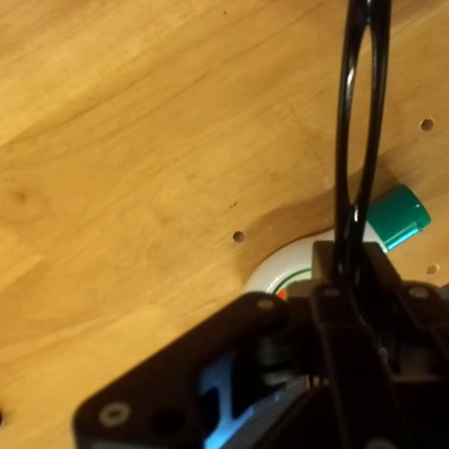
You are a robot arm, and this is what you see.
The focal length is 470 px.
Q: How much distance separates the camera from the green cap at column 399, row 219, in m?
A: Roughly 0.332 m.
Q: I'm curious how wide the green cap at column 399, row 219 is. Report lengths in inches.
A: Roughly 1.5 in.
